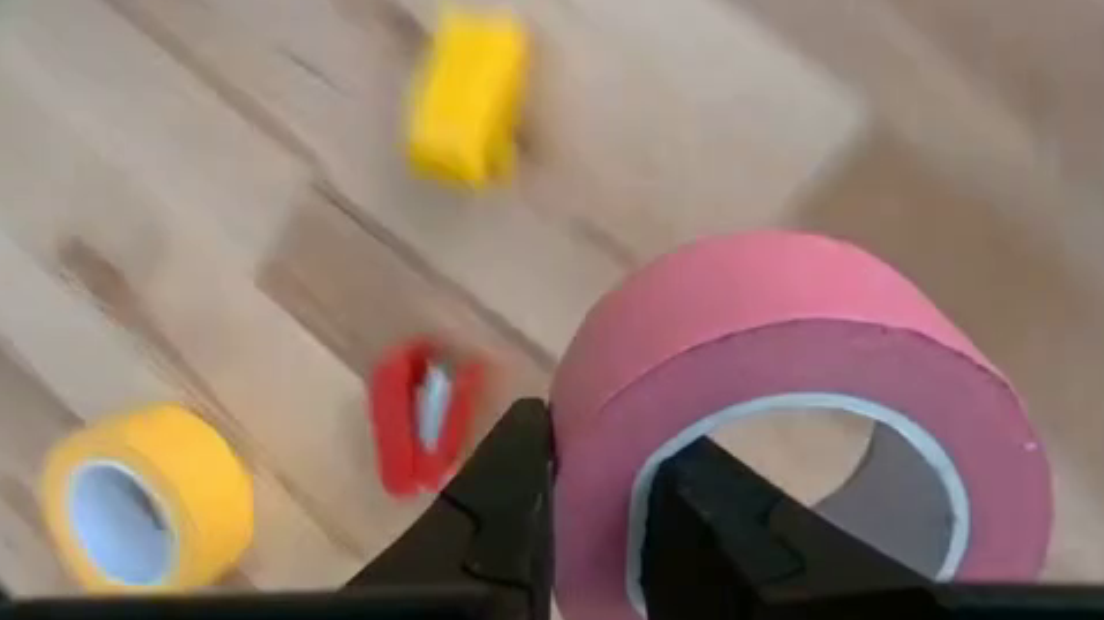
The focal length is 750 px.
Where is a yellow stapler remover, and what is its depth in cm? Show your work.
Position in the image: (469, 97)
Opposite edges: (455, 187), (474, 9)
Size in the image = √((474 − 455)² + (187 − 9)²) = 179 px
Actual size ≈ 4.0 cm
Distance from the camera = focal length × actual size / size in the image = 750 × 4.0 / 179 = 16.8 cm
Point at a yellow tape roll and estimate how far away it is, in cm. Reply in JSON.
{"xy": [139, 494], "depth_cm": 23.6}
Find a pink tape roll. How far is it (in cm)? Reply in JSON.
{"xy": [800, 427], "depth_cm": 17.9}
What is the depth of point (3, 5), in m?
0.228
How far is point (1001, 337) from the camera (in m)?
0.160
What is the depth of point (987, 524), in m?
0.091
